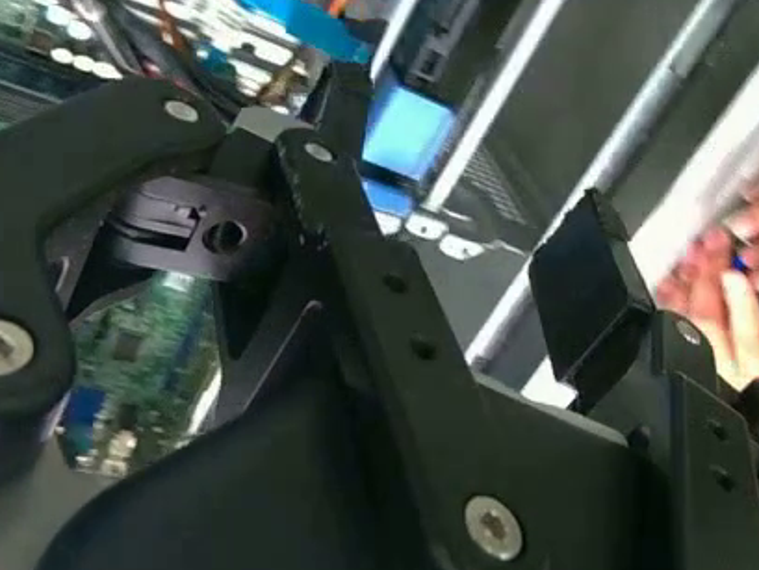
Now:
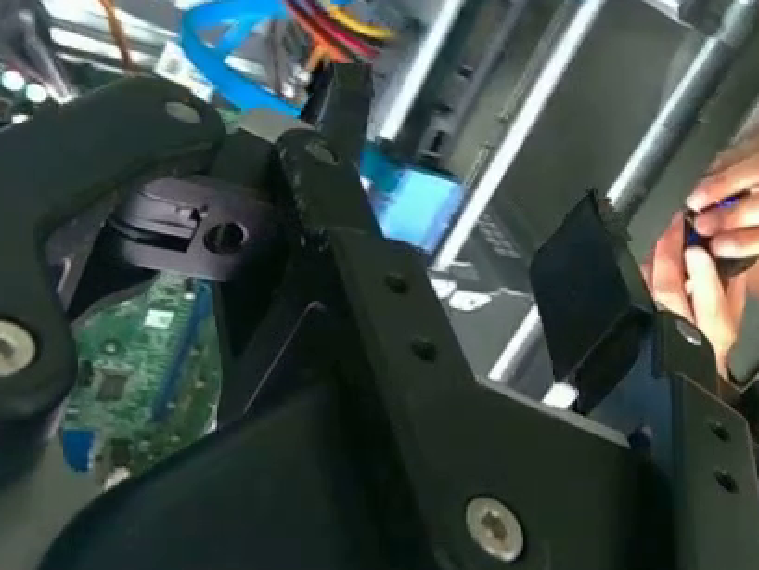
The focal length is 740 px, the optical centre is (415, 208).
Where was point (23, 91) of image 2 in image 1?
[65, 27]
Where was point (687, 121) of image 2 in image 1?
[694, 65]
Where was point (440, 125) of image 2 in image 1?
[435, 46]
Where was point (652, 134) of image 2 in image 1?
[656, 78]
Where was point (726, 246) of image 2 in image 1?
out of view
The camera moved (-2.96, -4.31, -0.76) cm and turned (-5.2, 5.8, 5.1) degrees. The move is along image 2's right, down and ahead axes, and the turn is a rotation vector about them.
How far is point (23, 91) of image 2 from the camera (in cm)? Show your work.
Same point in image 1: (65, 27)
Lens distortion: small
Corrected for the turn = (65, 27) rotated by (5.2, -5.8, -5.1) degrees = (-62, -20)
Shift in y = -20 - 91 = -111 px
Pixels from centre = -20 - 208 = -228 px
Depth = (focal length * move down - pixels from centre * move ahead) / shift = (740 * (-4.31) - (-228) * (-0.76)) / (-111) = (-3189.4 - 173.28) / (-111) = -3362.68 / (-111) = 30.3 cm
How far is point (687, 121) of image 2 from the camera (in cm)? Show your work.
Same point in image 1: (694, 65)
Lens distortion: small
Corrected for the turn = (694, 65) rotated by (5.2, -5.8, -5.1) degrees = (600, -21)
Shift in y = -21 - 121 = -142 px
Pixels from centre = -21 - 208 = -229 px
Depth = (focal length * move down - pixels from centre * move ahead) / shift = (740 * (-4.31) - (-229) * (-0.76)) / (-142) = (-3189.4 - 174.04) / (-142) = -3363.44 / (-142) = 23.7 cm
